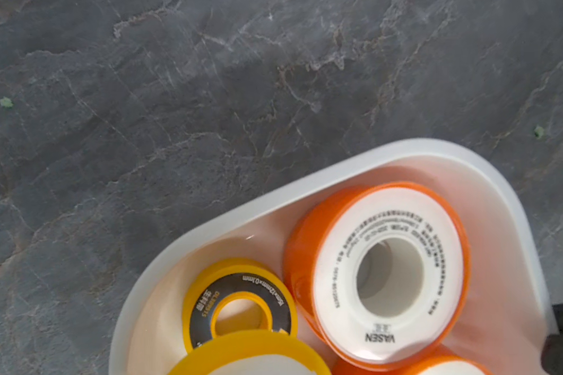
1. If the orange spool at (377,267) were pushed directly away from the centre of the photo, which way would it move in the image, left or right?
1: left
2: right
2: right
2. After flipping this image so top swaps with bottom, is the orange spool on the left or right?
1: right
2: left
1: right
